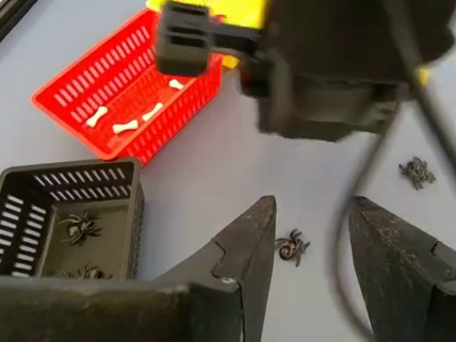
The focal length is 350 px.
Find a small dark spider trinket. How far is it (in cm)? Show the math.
Location: (291, 246)
Endpoints: (284, 259), (298, 231)
Apparent size = √((298 − 284)² + (259 − 231)²) = 31 px
True size ≈ 2.6 cm
Distance from the camera = focal length × true size ÷ apparent size = 350 × 2.6 ÷ 31 = 29.4 cm
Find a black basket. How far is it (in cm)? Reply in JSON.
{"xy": [45, 192], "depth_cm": 29.7}
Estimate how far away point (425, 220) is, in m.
0.298
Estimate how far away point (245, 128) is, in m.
0.352
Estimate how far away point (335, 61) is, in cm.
12.8
